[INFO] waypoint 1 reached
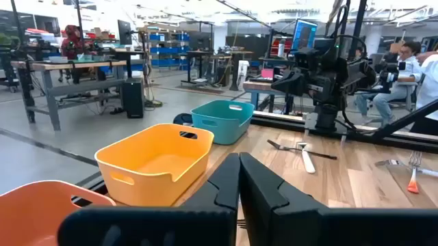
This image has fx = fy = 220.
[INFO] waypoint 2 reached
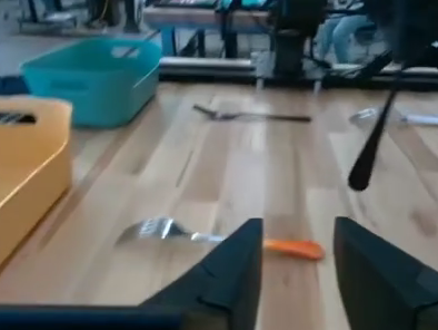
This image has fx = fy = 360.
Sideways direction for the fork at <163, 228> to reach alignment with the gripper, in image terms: right.
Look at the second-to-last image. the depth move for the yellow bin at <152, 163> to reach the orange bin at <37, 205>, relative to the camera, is closer
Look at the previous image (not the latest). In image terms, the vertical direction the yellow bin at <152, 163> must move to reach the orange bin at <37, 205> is down.
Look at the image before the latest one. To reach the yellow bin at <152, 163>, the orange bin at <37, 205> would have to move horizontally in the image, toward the right.
